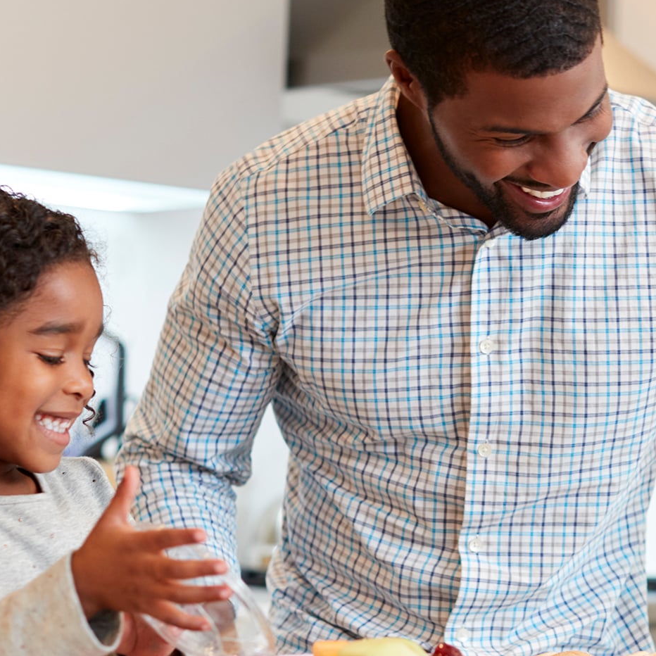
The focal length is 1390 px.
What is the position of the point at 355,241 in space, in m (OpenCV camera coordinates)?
(0.03, -0.08, 1.35)

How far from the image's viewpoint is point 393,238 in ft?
4.43

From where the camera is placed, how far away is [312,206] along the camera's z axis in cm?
136

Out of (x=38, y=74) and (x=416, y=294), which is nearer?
(x=416, y=294)

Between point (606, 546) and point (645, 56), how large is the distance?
185 cm

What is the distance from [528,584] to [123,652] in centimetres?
43

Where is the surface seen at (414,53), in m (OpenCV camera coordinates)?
(0.07, -0.23, 1.20)

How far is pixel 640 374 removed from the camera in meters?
1.33

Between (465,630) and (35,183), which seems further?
(35,183)

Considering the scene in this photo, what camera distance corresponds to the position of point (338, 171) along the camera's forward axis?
4.51 feet

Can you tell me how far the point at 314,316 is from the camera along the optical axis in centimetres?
135

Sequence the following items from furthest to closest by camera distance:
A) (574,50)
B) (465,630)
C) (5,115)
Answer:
(5,115)
(465,630)
(574,50)

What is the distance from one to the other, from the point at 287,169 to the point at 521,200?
294 mm

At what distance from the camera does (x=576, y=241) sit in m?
1.33

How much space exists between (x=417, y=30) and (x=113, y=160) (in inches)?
48.5

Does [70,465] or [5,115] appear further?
[5,115]

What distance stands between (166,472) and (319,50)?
1437 millimetres

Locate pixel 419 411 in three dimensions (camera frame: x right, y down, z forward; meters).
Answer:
(0.09, 0.08, 1.33)

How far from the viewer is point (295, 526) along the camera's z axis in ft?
4.81

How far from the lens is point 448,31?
3.74ft

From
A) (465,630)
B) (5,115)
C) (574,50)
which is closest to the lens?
(574,50)

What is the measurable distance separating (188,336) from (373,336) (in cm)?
21

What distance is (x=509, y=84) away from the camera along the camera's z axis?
1.09 m
